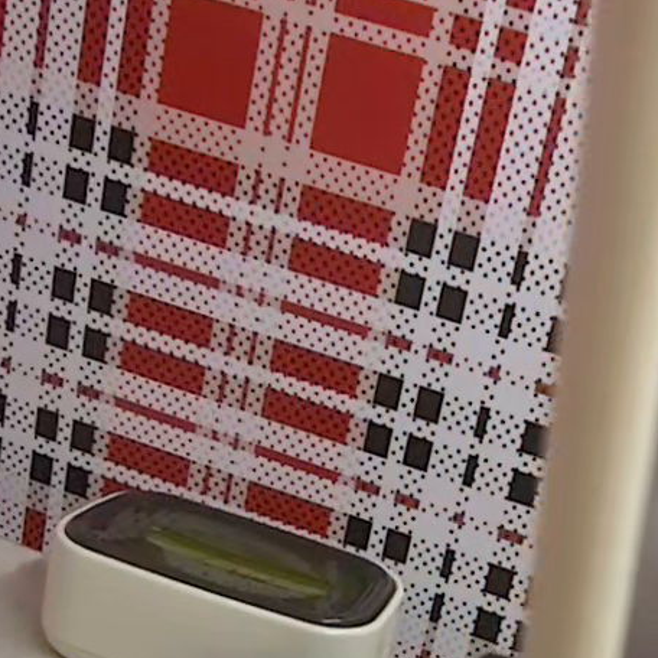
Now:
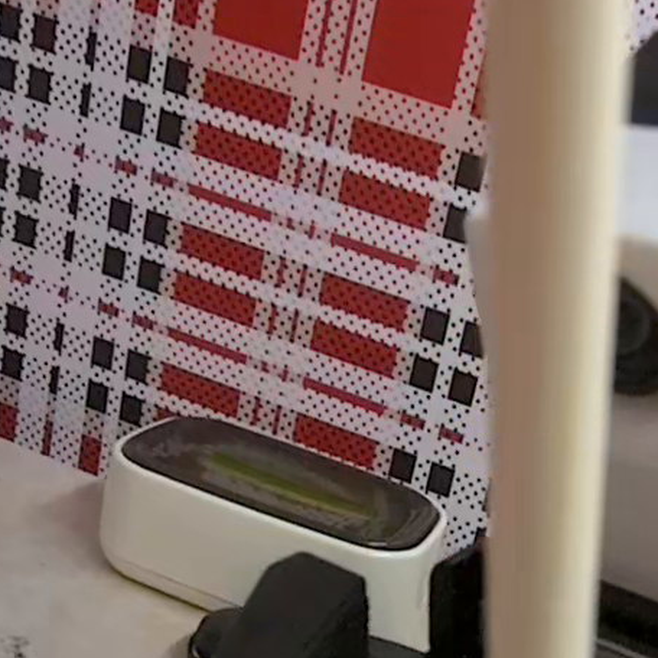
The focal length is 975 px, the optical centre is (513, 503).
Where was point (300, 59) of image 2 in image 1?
[247, 128]
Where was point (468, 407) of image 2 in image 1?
[423, 472]
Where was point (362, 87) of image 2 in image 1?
[311, 155]
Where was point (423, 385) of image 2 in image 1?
[377, 451]
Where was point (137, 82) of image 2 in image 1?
[81, 152]
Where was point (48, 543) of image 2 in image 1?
out of view
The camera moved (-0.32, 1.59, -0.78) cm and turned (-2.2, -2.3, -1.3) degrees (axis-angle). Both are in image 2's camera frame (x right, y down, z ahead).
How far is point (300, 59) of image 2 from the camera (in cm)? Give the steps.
In image 1: (247, 128)
Lens distortion: small, but non-square pixels can throw off triangulation
Depth by eye: about 66.1 cm
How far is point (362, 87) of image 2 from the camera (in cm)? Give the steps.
In image 1: (311, 155)
Lens distortion: small, but non-square pixels can throw off triangulation
Depth by eye: about 65.6 cm
